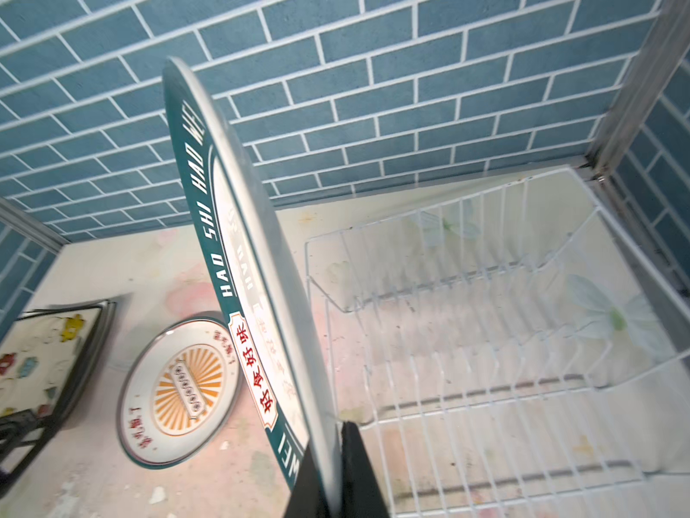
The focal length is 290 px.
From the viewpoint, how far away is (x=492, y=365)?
370 mm

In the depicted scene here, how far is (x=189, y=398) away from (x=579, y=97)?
0.73 metres

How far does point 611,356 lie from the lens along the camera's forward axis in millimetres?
352

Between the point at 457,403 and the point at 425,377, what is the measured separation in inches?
1.78

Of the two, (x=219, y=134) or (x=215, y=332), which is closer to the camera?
(x=219, y=134)

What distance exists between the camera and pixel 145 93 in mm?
457

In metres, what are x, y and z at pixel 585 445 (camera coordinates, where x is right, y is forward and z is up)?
(0.252, 0.311, -0.183)

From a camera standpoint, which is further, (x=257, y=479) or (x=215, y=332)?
(x=215, y=332)

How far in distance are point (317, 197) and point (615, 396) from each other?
1.734ft

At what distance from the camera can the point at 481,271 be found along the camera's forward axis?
43.8 centimetres

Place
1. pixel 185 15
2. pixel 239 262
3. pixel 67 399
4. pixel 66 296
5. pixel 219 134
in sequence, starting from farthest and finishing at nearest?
pixel 66 296 → pixel 67 399 → pixel 185 15 → pixel 239 262 → pixel 219 134

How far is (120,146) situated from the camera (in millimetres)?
528

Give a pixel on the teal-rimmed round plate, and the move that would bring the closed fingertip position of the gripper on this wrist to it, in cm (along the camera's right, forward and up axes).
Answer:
(233, 251), offset (-5.6, 6.6, 5.8)

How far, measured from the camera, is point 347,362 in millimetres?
407

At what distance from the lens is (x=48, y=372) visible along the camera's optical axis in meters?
0.46

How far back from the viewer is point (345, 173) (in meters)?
0.57

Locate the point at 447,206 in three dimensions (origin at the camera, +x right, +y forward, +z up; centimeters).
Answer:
(17.6, 51.8, 8.4)

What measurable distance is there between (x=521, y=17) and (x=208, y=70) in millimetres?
423
